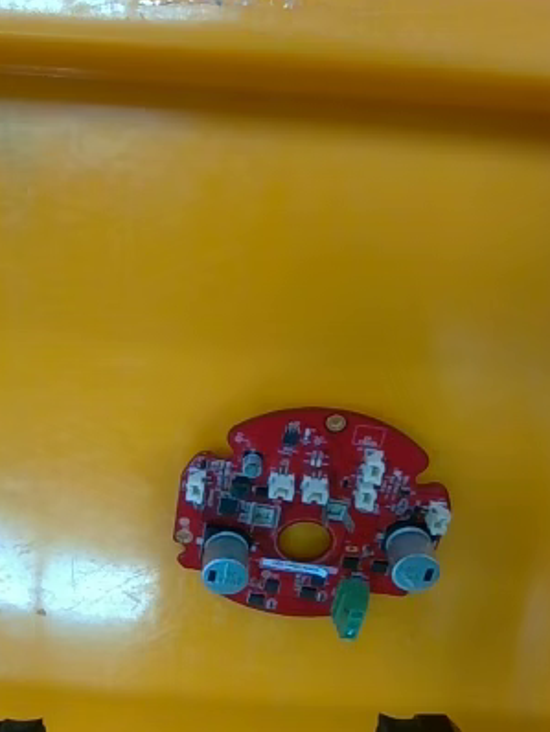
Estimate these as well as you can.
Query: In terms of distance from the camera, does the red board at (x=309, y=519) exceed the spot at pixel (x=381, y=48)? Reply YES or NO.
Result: YES.
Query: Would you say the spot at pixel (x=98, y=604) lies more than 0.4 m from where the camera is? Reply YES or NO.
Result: NO.
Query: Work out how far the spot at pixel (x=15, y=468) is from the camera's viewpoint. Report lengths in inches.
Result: 9.6 in.
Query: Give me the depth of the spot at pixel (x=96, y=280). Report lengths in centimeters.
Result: 22.4 cm.
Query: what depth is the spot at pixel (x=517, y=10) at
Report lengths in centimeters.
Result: 15.2 cm.
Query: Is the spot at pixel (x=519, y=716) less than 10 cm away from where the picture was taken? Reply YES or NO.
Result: NO.
